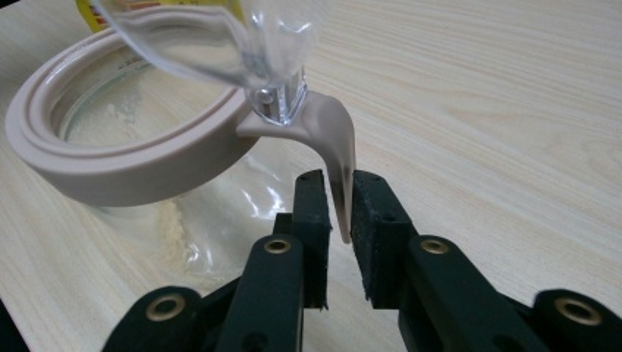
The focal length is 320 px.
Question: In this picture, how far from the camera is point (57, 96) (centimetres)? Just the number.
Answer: 10.4

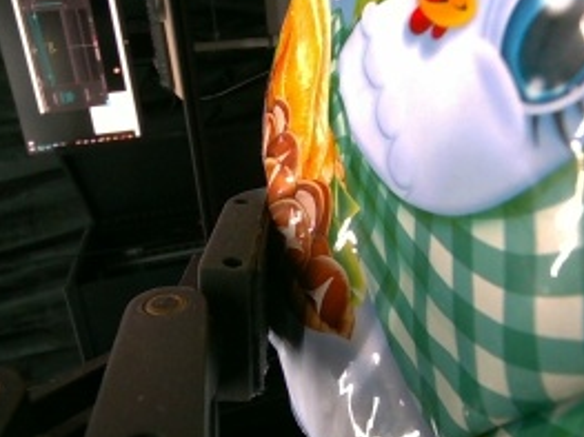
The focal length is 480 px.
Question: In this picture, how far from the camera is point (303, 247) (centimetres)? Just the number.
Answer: 9.1

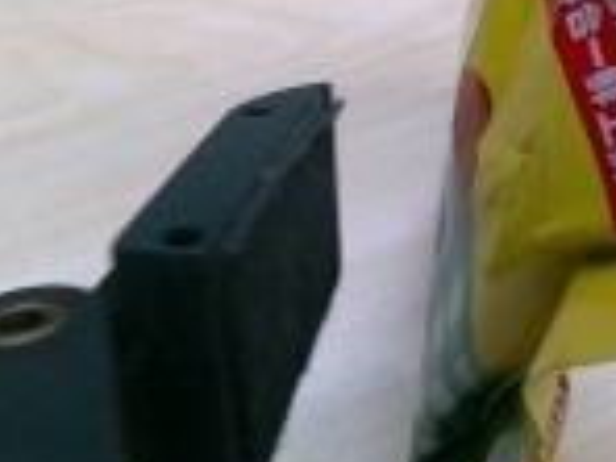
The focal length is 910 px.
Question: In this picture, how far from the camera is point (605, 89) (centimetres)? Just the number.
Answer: 7.2

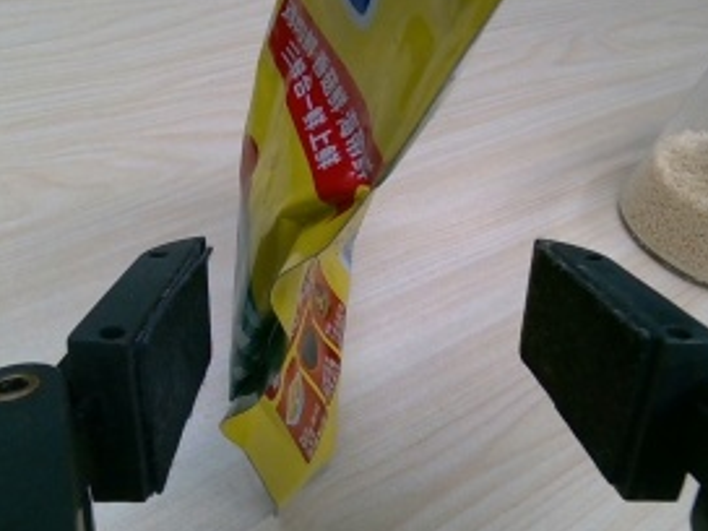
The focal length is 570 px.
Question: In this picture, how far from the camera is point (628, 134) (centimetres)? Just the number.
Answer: 33.5

